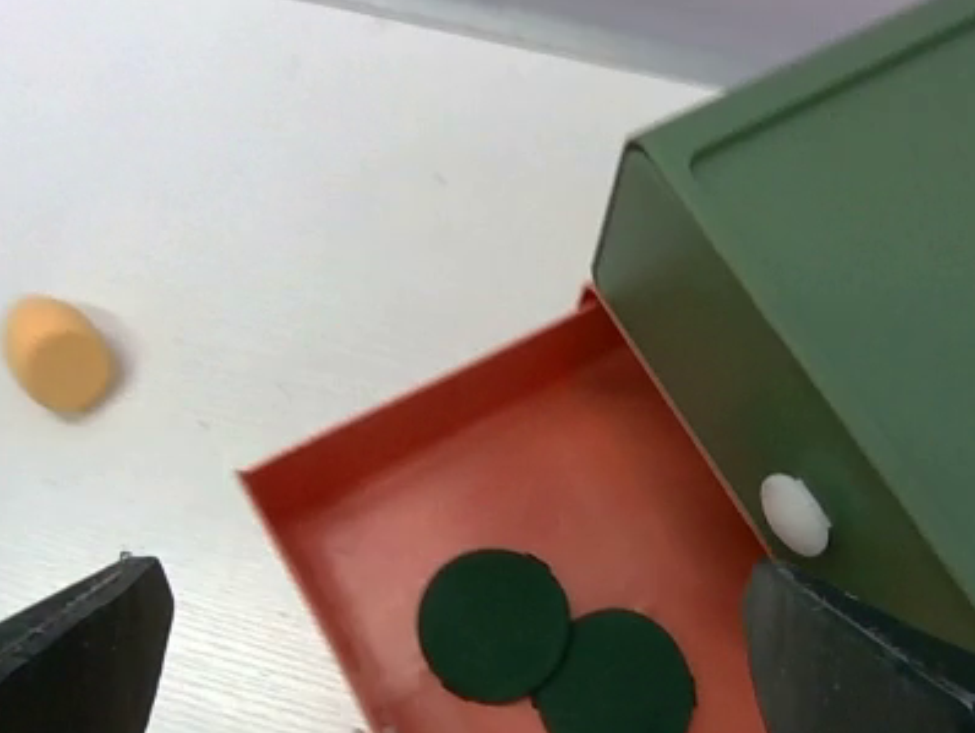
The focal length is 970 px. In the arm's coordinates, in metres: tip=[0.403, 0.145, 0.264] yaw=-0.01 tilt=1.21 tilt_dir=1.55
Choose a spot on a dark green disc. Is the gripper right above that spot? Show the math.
Dark green disc: pixel (496, 626)
Going straight down, the gripper lands at: (441, 699)
Offset right in the picture ≈ 0.019 m
Offset up in the picture ≈ 0.023 m
Picture right, in the arm's axes = (cos(yaw), sin(yaw)) = (cos(-0.01), sin(-0.01)) = (1.000, -0.010)
Picture up, in the arm's axes = (-sin(yaw), cos(yaw)) = (0.010, 1.000)
Move = offset right × picture right + offset up × picture up = 0.019 × (1.000, -0.010) + 0.023 × (0.010, 1.000) = (0.019, 0.023) m
Target = tip + move = (0.403, 0.145) + (0.019, 0.023) = (0.422, 0.168) m
Distance to move = √(0.019² + 0.023²) = 0.030 m
Lined up (within 0.02 m)? 0.030 ≥ 0.02, so no
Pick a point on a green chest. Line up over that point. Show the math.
Green chest: pixel (949, 349)
Going straight down, the gripper lands at: (441, 699)
Offset right in the picture ≈ 0.111 m
Offset up in the picture ≈ 0.061 m
Picture right, in the arm's axes = (cos(yaw), sin(yaw)) = (cos(-0.01), sin(-0.01)) = (1.000, -0.010)
Picture up, in the arm's axes = (-sin(yaw), cos(yaw)) = (0.010, 1.000)
Move = offset right × picture right + offset up × picture up = 0.111 × (1.000, -0.010) + 0.061 × (0.010, 1.000) = (0.112, 0.060) m
Target = tip + move = (0.403, 0.145) + (0.112, 0.060) = (0.515, 0.205) m
Distance to move = √(0.112² + 0.060²) = 0.127 m
Lined up already (within 0.02 m)? 0.127 ≥ 0.02, so no
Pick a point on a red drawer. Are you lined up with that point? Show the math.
Red drawer: pixel (520, 435)
Going straight down, the gripper lands at: (441, 699)
Offset right in the picture ≈ 0.028 m
Offset up in the picture ≈ 0.092 m
Picture right, in the arm's axes = (cos(yaw), sin(yaw)) = (cos(-0.01), sin(-0.01)) = (1.000, -0.010)
Picture up, in the arm's axes = (-sin(yaw), cos(yaw)) = (0.010, 1.000)
Move = offset right × picture right + offset up × picture up = 0.028 × (1.000, -0.010) + 0.092 × (0.010, 1.000) = (0.029, 0.092) m
Target = tip + move = (0.403, 0.145) + (0.029, 0.092) = (0.432, 0.237) m
Distance to move = √(0.029² + 0.092²) = 0.096 m
Lined up (within 0.02 m)? 0.096 ≥ 0.02, so no
